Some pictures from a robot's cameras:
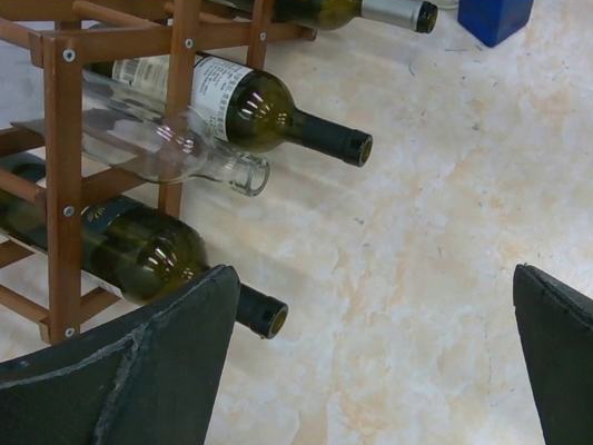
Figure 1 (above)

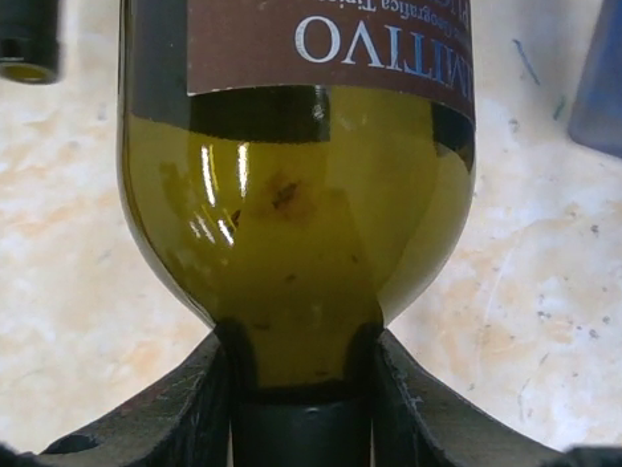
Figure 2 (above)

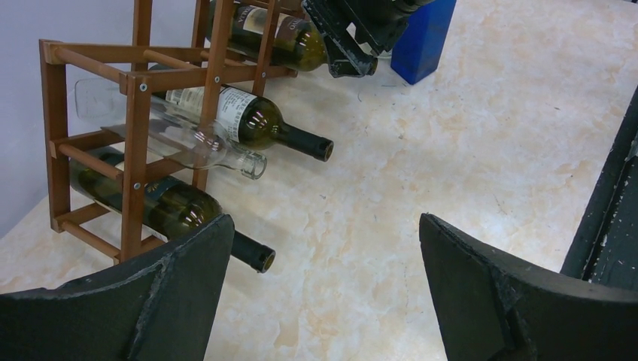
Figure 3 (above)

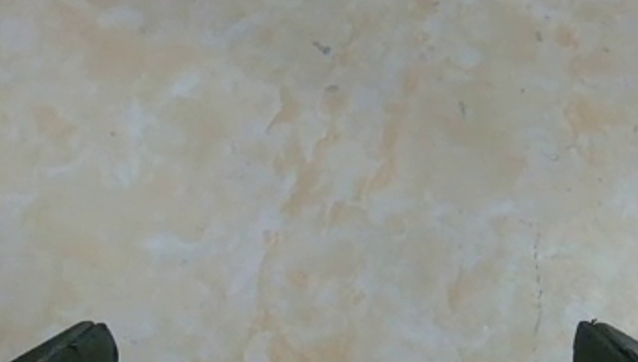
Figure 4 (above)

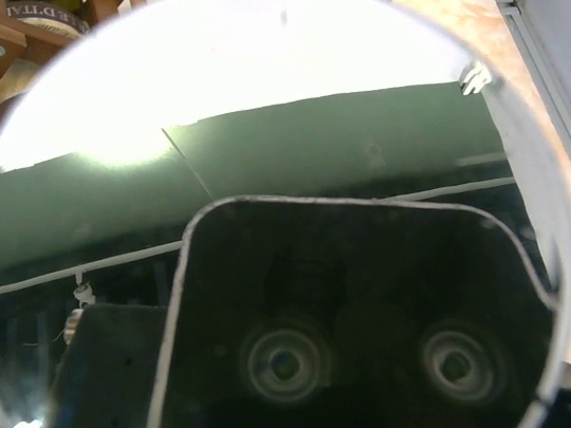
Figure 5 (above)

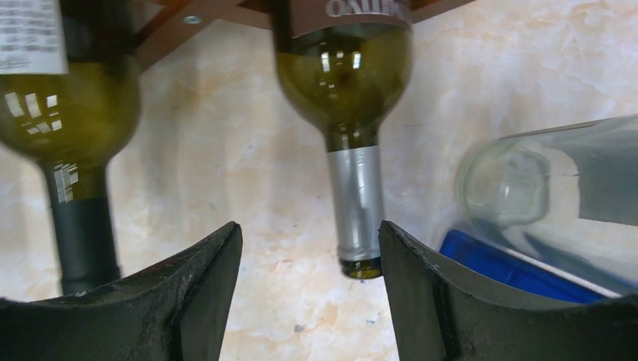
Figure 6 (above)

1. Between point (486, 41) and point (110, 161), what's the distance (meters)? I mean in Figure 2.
0.207
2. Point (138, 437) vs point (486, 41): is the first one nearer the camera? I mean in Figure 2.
yes
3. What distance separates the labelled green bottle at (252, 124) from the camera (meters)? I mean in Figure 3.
0.424
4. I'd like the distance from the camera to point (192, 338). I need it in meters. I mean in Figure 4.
0.375
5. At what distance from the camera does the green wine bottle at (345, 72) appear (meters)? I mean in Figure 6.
0.151
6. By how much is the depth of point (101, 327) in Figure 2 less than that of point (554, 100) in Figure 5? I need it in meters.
0.155
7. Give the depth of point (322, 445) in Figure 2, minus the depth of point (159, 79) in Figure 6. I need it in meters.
-0.152
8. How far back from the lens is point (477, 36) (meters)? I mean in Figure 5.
0.479
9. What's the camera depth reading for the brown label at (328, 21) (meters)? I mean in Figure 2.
0.087
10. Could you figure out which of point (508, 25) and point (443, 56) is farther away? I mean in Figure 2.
point (508, 25)
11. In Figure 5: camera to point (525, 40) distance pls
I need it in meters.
0.502
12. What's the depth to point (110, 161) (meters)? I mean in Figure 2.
0.325
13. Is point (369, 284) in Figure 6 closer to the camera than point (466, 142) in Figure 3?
yes
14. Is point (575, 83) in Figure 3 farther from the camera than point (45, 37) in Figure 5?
yes
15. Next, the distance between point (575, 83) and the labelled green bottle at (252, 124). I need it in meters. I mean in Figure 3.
0.512
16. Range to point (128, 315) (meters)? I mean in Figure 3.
0.070
